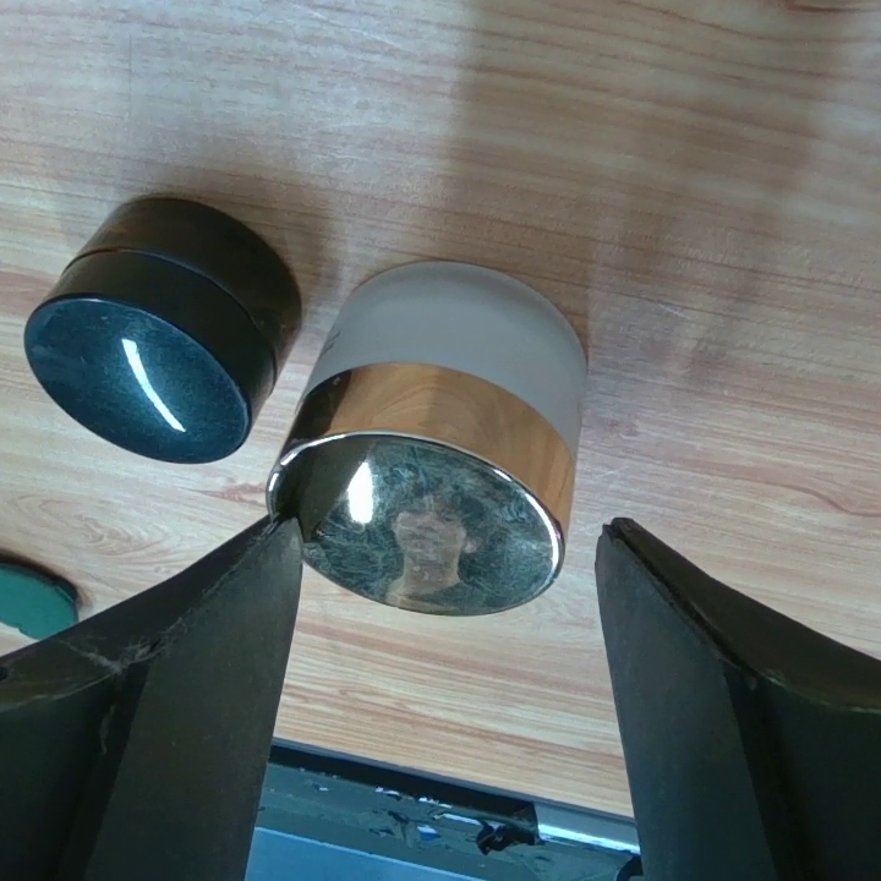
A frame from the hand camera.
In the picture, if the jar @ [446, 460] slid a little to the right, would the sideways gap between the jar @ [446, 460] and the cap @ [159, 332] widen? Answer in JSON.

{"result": "yes"}

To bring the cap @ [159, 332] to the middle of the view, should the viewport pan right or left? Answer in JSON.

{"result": "left"}

